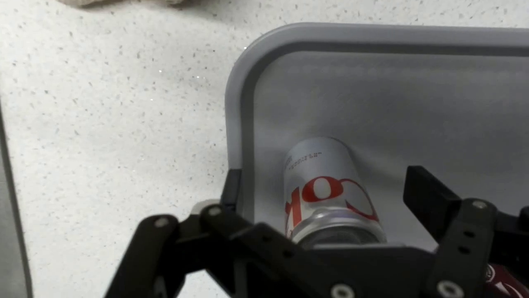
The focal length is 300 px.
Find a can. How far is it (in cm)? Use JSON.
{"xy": [331, 217], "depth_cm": 15.4}
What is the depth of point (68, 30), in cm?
21.4
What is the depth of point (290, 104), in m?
0.232
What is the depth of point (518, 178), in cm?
25.9
